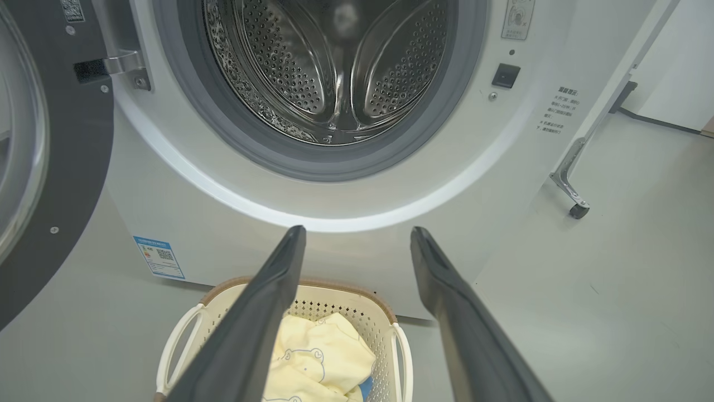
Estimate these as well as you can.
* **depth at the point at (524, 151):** 0.302 m
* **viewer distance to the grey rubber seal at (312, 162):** 0.345 m
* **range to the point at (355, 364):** 0.393 m
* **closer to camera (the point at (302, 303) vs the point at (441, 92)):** The point at (441, 92)
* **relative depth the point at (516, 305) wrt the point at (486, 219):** 0.233 m
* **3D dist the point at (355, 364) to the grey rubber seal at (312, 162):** 0.296 m
